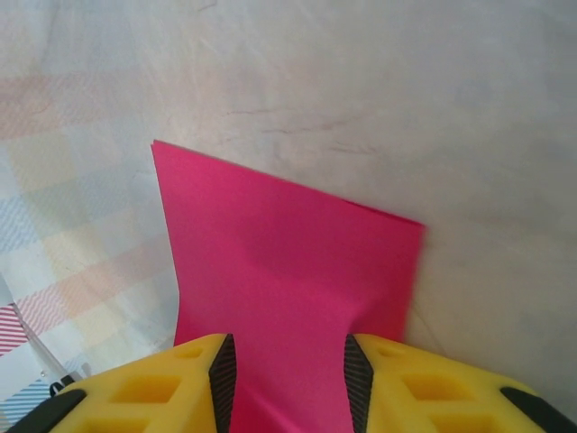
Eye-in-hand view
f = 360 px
Taking 30 centimeters as the threshold, is the point at [105, 113] beyond it from the camera? Reply YES or NO.
NO

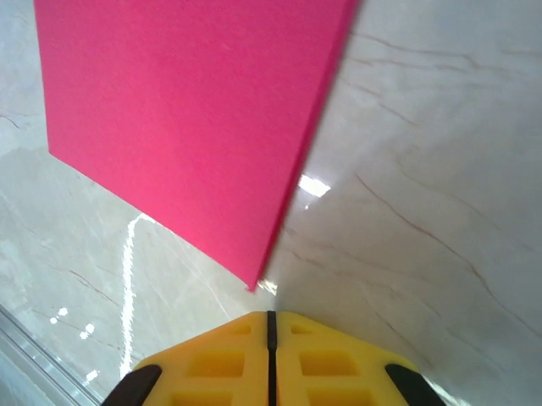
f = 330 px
Taking 10 centimeters as the threshold, is the point at [418, 150] beyond it from the camera? Reply YES or NO.
NO

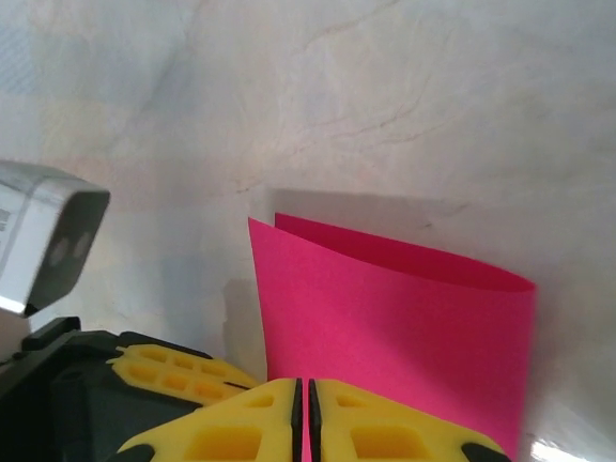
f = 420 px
Taking 20 centimeters as the threshold, is the point at [301, 187] beyond it from the camera? Reply YES or NO.
NO

